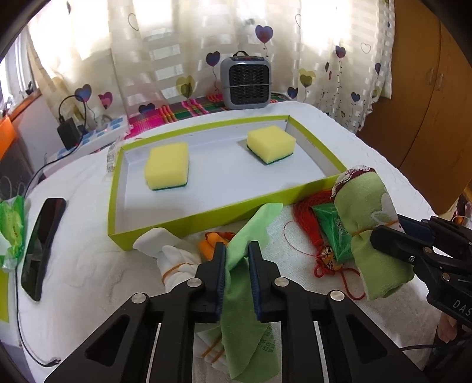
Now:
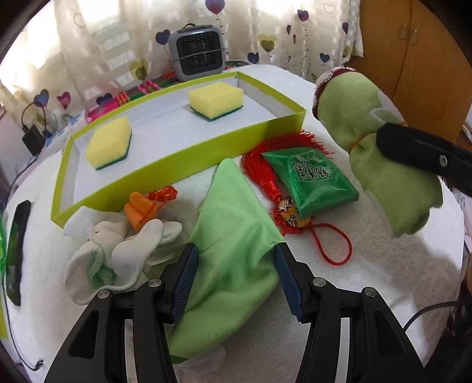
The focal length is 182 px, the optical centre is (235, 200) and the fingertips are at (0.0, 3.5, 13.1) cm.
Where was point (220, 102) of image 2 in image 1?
[277, 149]
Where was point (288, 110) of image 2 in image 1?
[333, 167]
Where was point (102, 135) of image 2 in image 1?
[162, 158]
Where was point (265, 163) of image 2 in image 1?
[313, 215]
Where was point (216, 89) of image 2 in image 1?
[273, 134]
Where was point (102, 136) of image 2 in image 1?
[162, 159]
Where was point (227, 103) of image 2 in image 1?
[282, 150]
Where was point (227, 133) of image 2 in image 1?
[288, 188]
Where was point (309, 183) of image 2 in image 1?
[344, 236]
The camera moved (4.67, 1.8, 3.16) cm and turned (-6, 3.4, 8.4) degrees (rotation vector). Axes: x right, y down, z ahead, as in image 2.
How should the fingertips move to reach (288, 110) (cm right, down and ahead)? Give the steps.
In image 1: (333, 167)
Lens distortion: too large to triangulate
Estimated depth ≈ 18.9 cm
Right of the camera ≈ 6.3 cm
Down from the camera ≈ -10.6 cm
Offset = (right, down, depth) - fingertips = (6.3, -10.6, 18.9) - (0.0, 3.5, 13.1) = (6.3, -14.1, 5.8) cm
If I closed now, would that point be between the fingertips? no
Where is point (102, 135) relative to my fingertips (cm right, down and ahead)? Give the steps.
In image 1: (162, 158)
Lens distortion: too large to triangulate
Estimated depth ≈ 16.0 cm
Right of the camera ≈ -15.5 cm
Down from the camera ≈ -7.5 cm
Offset = (right, down, depth) - fingertips = (-15.5, -7.5, 16.0) - (0.0, 3.5, 13.1) = (-15.5, -11.0, 2.9) cm
If I closed now, would that point be between the fingertips? no
